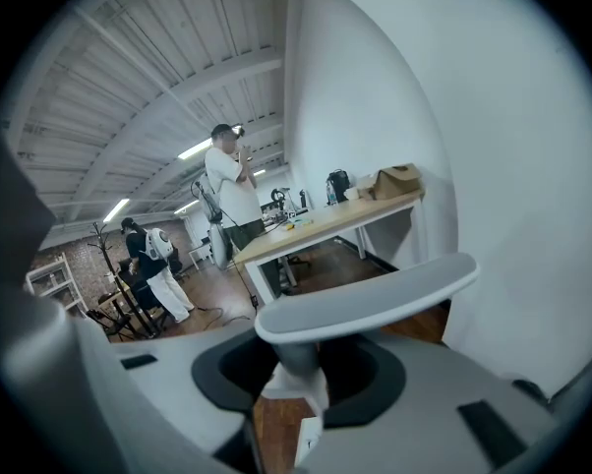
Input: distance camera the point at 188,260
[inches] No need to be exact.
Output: It's roughly 190 inches from the lens.
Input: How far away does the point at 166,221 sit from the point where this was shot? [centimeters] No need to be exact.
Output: Around 433 centimeters.
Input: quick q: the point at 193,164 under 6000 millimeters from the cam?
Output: Yes
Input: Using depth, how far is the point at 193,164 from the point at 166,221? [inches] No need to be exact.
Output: Just about 110 inches.
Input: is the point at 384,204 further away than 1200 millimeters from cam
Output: No
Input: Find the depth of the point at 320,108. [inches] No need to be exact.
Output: Roughly 50 inches from the viewpoint.
